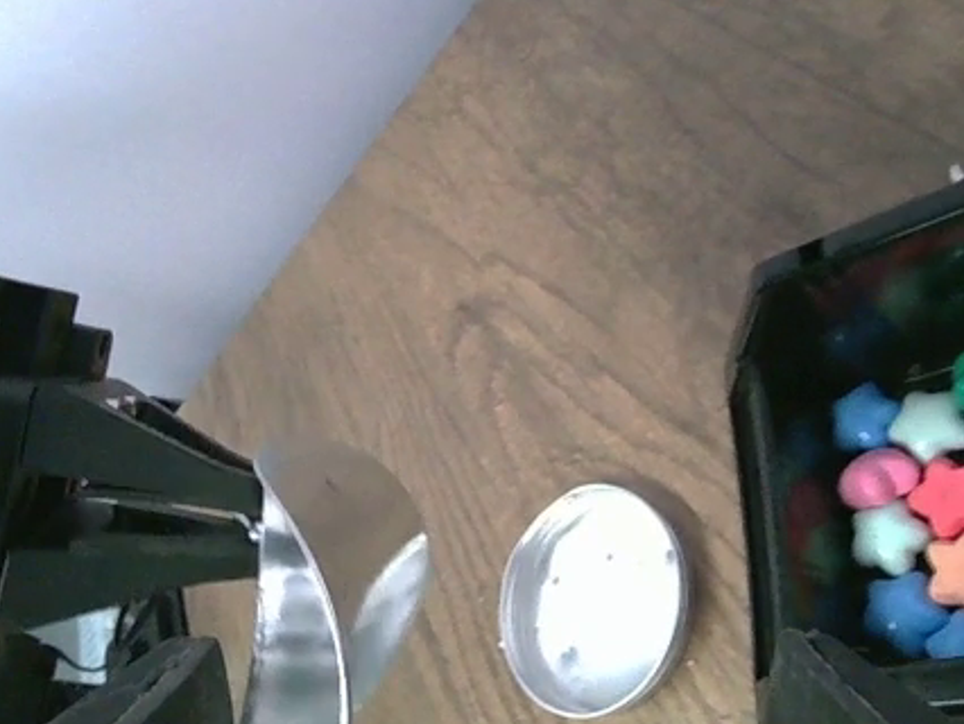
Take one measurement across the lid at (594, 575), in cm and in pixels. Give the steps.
Actual span: about 8.6 cm
Edges: (594, 485), (594, 716)
Apparent span = 716 - 485 = 231 px
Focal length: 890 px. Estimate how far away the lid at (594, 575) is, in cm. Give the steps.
Distance = focal length * actual span / apparent span = 890 * 8.6 / 231 = 33.1 cm
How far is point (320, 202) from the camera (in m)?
0.708
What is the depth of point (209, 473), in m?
0.218
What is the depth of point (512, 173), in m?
0.491
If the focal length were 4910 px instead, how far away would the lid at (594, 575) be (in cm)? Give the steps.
Distance = focal length * actual span / apparent span = 4910 * 8.6 / 231 = 182.8 cm
